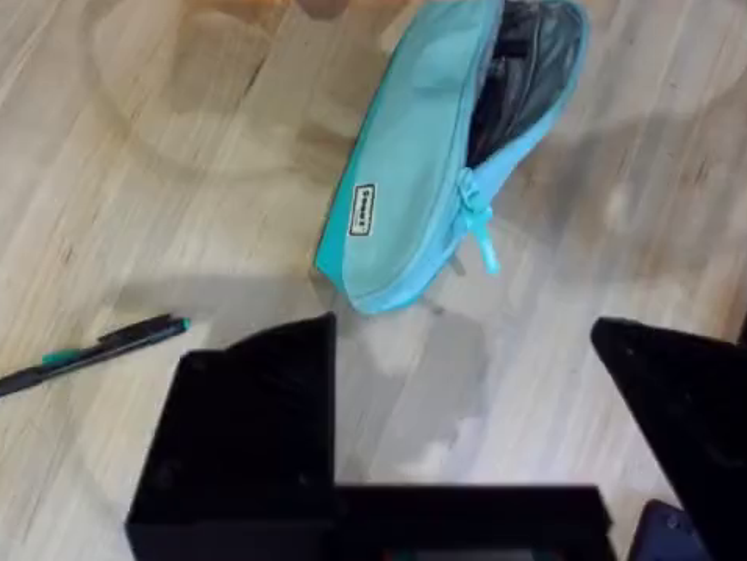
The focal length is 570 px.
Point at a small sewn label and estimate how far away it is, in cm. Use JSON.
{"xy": [361, 216], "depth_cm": 35.5}
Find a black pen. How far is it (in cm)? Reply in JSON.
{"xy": [146, 333], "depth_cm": 36.3}
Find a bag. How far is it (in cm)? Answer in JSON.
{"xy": [478, 82], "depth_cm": 32.8}
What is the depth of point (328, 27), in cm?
40.9
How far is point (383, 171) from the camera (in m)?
0.348
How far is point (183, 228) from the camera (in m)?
0.381
